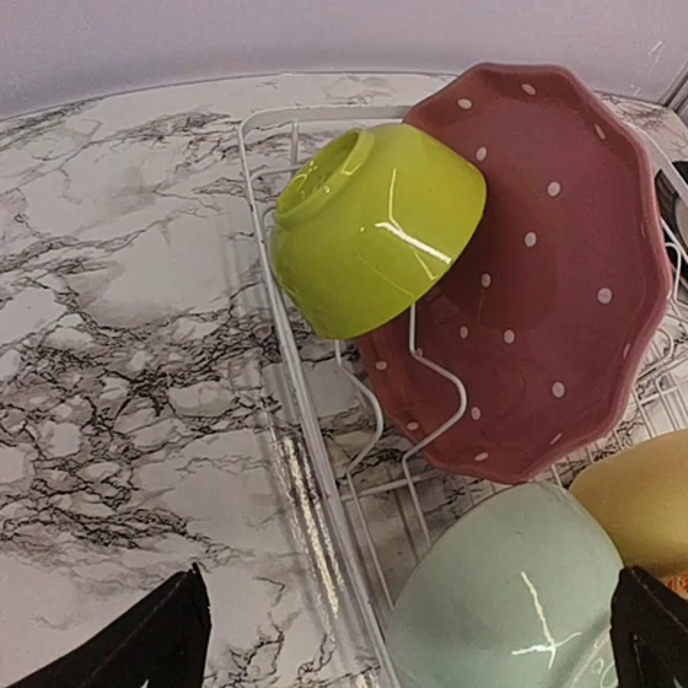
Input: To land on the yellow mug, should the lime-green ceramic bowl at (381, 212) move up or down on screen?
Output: Down.
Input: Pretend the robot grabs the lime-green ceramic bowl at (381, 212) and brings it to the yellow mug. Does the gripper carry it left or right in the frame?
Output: Right.
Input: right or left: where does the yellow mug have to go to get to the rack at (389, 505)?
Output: Left.
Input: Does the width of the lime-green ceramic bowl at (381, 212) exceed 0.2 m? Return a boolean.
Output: False
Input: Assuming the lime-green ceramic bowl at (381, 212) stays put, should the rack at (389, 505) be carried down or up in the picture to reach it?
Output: Up.
